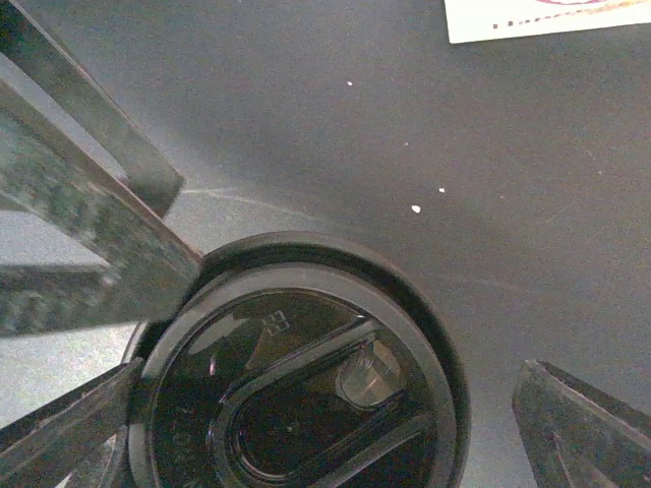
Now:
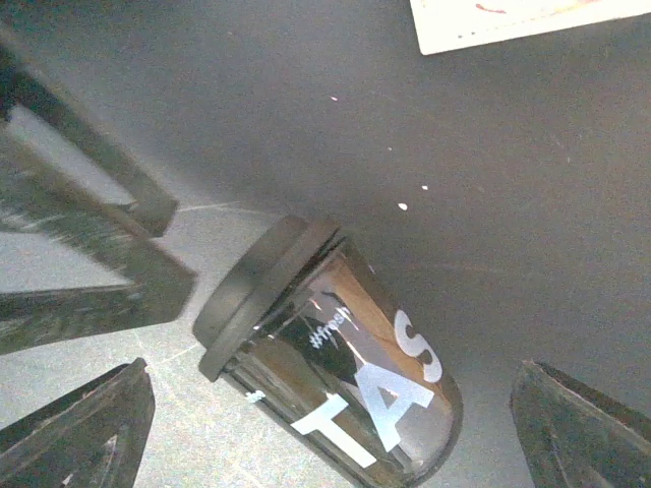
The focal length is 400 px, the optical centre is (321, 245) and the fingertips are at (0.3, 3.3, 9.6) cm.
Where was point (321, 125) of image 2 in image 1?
[334, 113]
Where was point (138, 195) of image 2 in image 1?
[134, 166]
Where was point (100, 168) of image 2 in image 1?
[86, 130]
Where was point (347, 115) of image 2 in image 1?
[362, 104]
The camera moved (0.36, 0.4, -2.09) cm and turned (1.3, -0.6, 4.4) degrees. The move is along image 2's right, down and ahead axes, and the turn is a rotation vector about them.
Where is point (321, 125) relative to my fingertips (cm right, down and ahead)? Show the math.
Match in image 1: (334, 113)
Lens distortion: small
With the camera's turn undone = (334, 113) rotated by (-1.3, 0.6, -4.4) degrees = (328, 122)
Shift in x = 328 − 321 = 7 px, too small to triangulate
Estimated depth ≈ 24.3 cm
Right of the camera = (x − centre x) × depth / focal length = (321 − 321) × 24.3 / 400 = 0.0 cm
Down from the camera = (y − centre y) × depth / focal length = (125 − 245) × 24.3 / 400 = -7.3 cm
From the fingertips = (right, down, depth) − fingertips = (0.0, -7.3, 24.3) − (0.3, 3.3, 9.6) = (-0.3, -10.6, 14.7) cm
Would the fingertips close on that exact spot? no
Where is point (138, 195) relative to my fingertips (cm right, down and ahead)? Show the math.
Match in image 1: (134, 166)
Lens distortion: small
With the camera's turn undone = (134, 166) rotated by (-1.3, 0.6, -4.4) degrees = (135, 190)
Shift in y = 190 − 195 = -5 px, too small to triangulate
Estimated depth ≈ 14.2 cm
Right of the camera = (x − centre x) × depth / focal length = (138 − 321) × 14.2 / 400 = -6.5 cm
Down from the camera = (y − centre y) × depth / focal length = (195 − 245) × 14.2 / 400 = -1.8 cm
From the fingertips = (right, down, depth) − fingertips = (-6.5, -1.8, 14.2) − (0.3, 3.3, 9.6) = (-6.8, -5.1, 4.6) cm
Would the fingertips close on that exact spot? no
